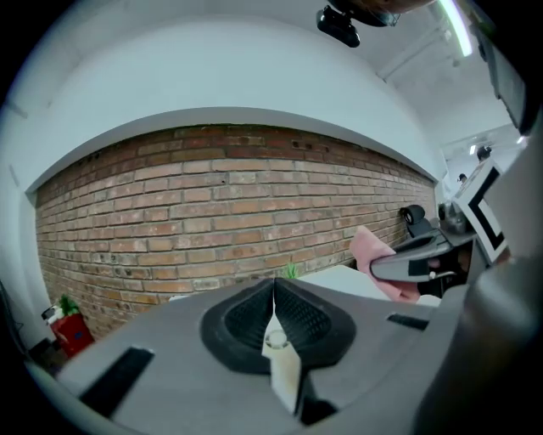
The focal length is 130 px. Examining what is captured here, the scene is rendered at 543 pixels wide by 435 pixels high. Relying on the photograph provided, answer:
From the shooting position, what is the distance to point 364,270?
14.9 cm

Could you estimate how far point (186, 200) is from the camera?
432mm

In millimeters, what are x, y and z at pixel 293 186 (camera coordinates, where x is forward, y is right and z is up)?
(553, 94, 130)

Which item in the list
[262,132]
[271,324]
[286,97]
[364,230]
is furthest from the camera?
[262,132]

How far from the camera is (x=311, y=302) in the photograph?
0.220 ft

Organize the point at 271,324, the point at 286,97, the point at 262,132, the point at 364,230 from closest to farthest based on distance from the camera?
the point at 364,230 < the point at 271,324 < the point at 286,97 < the point at 262,132

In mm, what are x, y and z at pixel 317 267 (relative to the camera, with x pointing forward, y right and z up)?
(563, 213, -244)

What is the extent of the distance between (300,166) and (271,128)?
233 millimetres

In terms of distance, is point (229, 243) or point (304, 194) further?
point (304, 194)

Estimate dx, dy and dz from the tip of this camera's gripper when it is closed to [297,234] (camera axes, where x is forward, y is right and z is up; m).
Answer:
(0.434, 0.099, -0.030)

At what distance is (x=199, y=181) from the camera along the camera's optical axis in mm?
449

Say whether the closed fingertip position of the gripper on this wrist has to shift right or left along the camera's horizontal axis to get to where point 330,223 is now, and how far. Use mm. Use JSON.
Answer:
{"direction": "right", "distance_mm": 275}

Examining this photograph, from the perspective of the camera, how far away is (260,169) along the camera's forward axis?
0.515 metres

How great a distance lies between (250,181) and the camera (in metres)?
0.503

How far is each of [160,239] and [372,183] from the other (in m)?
1.195

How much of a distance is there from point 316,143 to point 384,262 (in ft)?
2.178

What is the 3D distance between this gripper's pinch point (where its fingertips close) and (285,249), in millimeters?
427

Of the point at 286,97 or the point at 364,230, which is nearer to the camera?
the point at 364,230

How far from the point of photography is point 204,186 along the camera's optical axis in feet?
1.491

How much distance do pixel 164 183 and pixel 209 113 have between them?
1.040 feet

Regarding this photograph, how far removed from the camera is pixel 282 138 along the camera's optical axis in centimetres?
55.0

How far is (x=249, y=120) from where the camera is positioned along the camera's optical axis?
0.441m

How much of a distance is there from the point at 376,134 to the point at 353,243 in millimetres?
857

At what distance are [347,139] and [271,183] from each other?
52.4 cm

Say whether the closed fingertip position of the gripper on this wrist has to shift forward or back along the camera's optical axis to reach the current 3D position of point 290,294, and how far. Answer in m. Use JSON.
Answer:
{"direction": "back", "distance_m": 0.026}

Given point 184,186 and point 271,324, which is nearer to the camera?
point 271,324

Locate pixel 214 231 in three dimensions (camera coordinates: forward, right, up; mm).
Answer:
(455, -221, -60)
